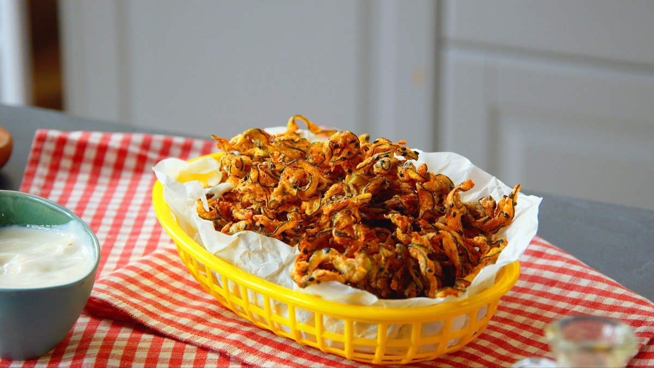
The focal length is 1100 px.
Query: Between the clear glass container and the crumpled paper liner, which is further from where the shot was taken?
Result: The crumpled paper liner sits farther back.
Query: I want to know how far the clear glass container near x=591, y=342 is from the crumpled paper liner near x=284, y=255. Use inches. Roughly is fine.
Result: The distance is about 10 inches.
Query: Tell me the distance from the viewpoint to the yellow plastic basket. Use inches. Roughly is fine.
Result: Depth: 27 inches.
